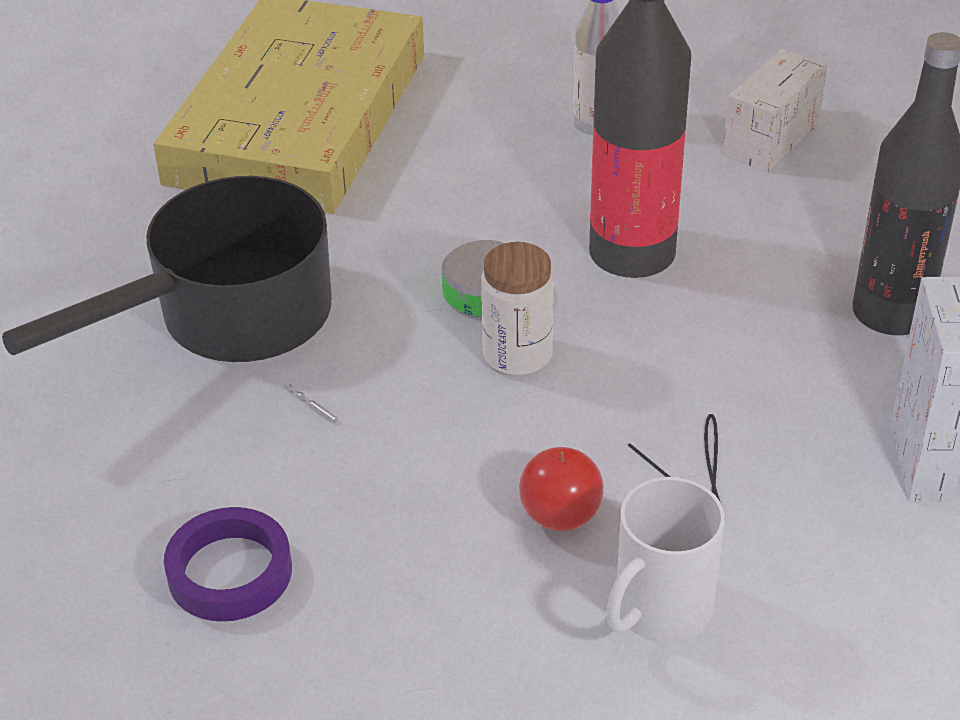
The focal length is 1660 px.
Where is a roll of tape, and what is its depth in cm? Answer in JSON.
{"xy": [236, 597], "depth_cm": 133.7}
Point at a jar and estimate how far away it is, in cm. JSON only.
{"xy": [517, 308], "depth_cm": 149.3}
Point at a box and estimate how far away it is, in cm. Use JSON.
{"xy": [774, 110], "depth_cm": 173.2}
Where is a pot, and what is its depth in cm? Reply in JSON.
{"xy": [221, 251], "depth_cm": 168.4}
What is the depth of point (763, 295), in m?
1.64
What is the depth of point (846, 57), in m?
1.94
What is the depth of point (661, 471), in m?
1.46
